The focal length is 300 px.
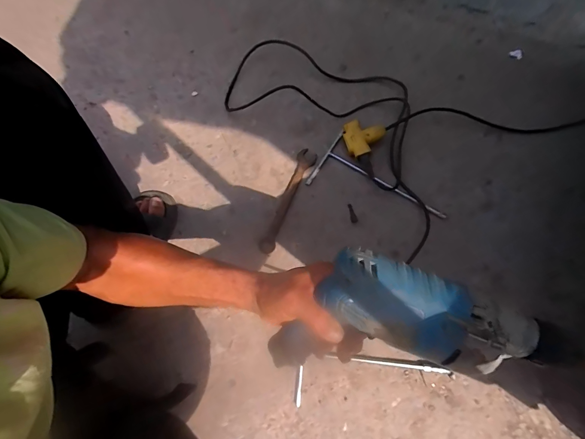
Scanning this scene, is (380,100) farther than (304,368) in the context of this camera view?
Yes

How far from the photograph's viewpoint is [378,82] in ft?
2.325

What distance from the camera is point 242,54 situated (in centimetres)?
74.3

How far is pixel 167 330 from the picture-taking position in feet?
2.015

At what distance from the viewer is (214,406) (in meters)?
0.586

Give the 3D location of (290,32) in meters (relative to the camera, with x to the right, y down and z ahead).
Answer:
(-0.006, -0.476, 0.775)

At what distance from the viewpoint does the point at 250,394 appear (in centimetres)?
59.1

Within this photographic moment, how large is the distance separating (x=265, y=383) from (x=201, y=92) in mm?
664

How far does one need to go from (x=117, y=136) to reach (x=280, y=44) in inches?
17.03

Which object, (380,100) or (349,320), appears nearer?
(349,320)

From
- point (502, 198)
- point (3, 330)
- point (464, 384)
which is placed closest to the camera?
point (3, 330)

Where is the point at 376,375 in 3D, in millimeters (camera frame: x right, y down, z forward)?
(162, 301, 588)

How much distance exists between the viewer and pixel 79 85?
0.739 meters

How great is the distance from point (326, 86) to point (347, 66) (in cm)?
7.1

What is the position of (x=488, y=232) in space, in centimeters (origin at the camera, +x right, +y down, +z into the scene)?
(41.6, 2.8, 64.7)

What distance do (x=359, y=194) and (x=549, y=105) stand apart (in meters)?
0.498

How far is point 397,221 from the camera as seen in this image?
25.25 inches

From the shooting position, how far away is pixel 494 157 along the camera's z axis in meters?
0.679

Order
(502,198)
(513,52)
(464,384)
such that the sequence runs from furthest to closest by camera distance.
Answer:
1. (513,52)
2. (502,198)
3. (464,384)

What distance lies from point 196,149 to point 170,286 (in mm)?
418

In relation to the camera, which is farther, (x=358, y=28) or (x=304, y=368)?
(x=358, y=28)

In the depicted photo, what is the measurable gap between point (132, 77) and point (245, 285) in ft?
2.135

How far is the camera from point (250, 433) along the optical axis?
57.0cm
